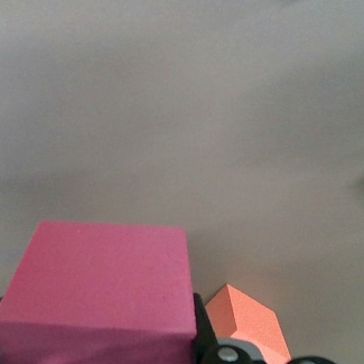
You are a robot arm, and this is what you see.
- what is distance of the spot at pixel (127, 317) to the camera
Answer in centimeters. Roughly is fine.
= 12
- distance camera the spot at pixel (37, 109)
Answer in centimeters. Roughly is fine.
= 33
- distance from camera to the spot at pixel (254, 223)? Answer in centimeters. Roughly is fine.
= 39
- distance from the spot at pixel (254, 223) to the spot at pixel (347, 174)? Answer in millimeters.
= 86
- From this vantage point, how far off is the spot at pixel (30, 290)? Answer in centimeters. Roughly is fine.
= 13
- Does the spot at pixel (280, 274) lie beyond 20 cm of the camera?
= yes
